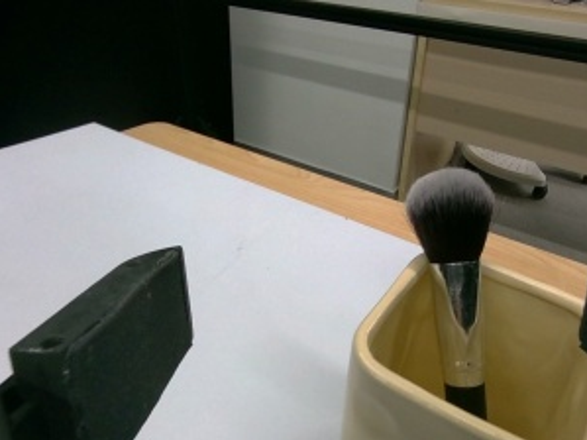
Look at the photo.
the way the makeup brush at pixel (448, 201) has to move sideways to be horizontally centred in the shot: left.
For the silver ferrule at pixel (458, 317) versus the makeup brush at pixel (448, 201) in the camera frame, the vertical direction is down.
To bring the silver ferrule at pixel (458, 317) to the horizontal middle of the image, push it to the left.
